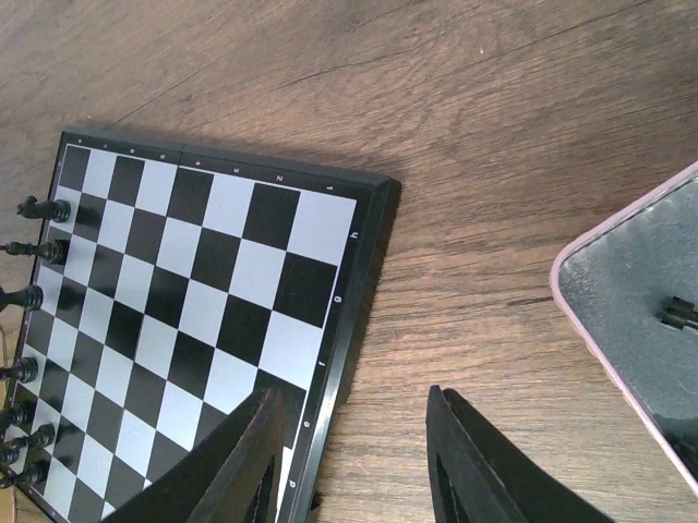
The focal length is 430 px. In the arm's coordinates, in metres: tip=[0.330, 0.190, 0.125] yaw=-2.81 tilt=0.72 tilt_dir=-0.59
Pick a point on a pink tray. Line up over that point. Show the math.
Pink tray: pixel (633, 305)
Where the gripper would land: (468, 362)
Gap right in the image ≈ 0.064 m
Gap up in the image ≈ 0.026 m
Image right, in the arm's axes = (cos(yaw), sin(yaw)) = (cos(-2.81), sin(-2.81)) = (-0.946, -0.326)
Image up, in the arm's axes = (-sin(yaw), cos(yaw)) = (0.326, -0.946)
Move = gap right · image right + gap up · image up = 0.064 · (-0.946, -0.326) + 0.026 · (0.326, -0.946) = (-0.052, -0.045) m
New position = tip + move = (0.330, 0.190) + (-0.052, -0.045) = (0.278, 0.145) m
Length of the move = √((-0.052)² + (-0.045)²) = 0.069 m
Already lined up (within 0.02 m)? 0.069 ≥ 0.02, so no
